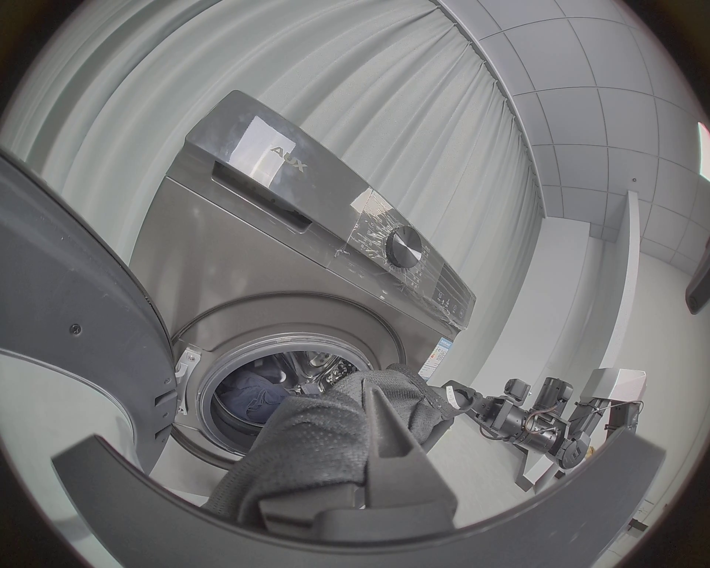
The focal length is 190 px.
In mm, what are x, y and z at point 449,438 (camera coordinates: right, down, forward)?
(785, 1286, 1210)

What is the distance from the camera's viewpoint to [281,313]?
0.240 metres

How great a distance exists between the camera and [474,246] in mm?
1143

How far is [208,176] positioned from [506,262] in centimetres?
202.0

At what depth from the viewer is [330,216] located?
0.211 m

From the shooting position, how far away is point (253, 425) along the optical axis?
1.139 feet

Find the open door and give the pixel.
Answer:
[74,311]

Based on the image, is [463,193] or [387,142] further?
[463,193]

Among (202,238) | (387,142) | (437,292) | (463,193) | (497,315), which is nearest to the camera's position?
(202,238)

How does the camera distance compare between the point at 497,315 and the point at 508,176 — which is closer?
the point at 508,176

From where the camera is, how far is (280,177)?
177 mm

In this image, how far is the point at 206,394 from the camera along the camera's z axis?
212mm

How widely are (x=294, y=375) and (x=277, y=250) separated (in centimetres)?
56.6

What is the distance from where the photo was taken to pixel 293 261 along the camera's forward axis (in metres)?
0.216

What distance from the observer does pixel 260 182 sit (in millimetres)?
167

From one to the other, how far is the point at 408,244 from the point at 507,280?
195.0 centimetres

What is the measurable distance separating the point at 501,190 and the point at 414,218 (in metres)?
1.027

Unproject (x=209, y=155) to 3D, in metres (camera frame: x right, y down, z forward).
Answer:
(-0.141, -0.125, 0.138)
